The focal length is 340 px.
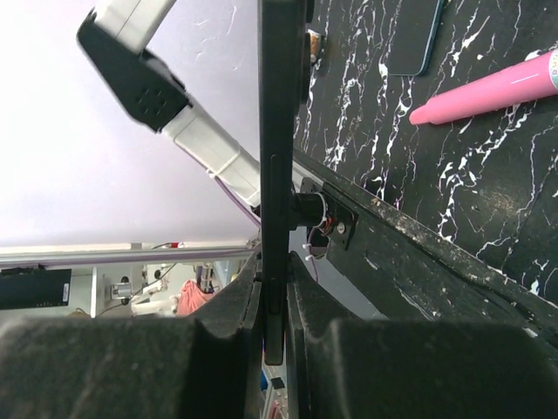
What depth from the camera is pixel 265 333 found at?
0.113 meters

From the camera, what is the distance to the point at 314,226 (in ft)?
2.077

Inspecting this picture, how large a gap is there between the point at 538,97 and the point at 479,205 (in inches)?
4.49

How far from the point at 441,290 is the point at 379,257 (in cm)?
11.4

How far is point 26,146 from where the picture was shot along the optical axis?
0.684 m

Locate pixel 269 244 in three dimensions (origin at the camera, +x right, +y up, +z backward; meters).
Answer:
(-0.003, -0.009, -0.102)

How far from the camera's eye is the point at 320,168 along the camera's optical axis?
2.175 ft

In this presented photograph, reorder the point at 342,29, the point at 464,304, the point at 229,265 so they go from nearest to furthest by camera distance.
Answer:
the point at 464,304 < the point at 342,29 < the point at 229,265

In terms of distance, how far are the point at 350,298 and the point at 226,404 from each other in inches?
21.23

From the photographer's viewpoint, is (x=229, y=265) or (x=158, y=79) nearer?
(x=158, y=79)

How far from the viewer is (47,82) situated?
2.144 ft

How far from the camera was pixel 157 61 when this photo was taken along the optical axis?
16.51 inches

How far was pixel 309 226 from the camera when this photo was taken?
2.053 feet

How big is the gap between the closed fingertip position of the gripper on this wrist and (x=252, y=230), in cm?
80.5

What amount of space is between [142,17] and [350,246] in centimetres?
42.9

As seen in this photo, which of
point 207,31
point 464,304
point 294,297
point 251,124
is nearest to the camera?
point 294,297

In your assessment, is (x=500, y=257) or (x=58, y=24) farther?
(x=58, y=24)

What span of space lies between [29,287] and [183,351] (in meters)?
1.053

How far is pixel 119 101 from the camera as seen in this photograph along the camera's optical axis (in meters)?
0.382

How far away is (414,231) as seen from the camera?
17.44 inches

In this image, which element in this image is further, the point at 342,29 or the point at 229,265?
the point at 229,265

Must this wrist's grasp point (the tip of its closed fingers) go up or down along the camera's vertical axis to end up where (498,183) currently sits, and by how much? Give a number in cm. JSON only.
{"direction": "up", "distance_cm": 4.9}

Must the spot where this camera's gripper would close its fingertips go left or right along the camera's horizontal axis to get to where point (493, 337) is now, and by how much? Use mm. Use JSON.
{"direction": "right", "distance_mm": 22}

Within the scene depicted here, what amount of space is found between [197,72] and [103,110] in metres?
0.213

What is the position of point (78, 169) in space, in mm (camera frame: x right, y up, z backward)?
(-437, 94, -735)

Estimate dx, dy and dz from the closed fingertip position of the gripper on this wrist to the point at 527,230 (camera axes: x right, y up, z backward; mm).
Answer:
(230, 4, -162)

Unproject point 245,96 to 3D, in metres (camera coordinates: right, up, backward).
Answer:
(-0.080, 0.275, -0.805)
